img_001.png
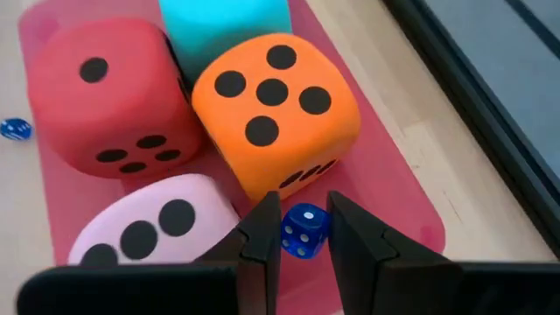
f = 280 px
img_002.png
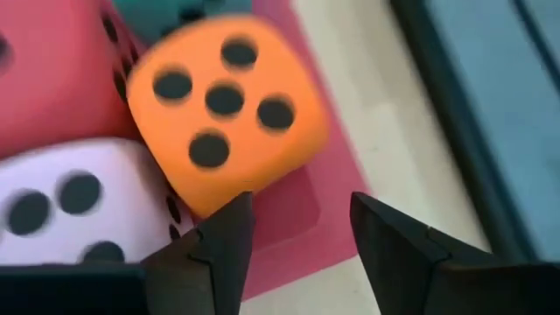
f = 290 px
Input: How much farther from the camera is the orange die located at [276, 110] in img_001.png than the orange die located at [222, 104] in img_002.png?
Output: 2.8 centimeters.
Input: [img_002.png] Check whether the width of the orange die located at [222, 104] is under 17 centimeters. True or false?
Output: True.
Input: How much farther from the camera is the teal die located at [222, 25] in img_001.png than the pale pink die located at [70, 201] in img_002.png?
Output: 5.8 centimeters.
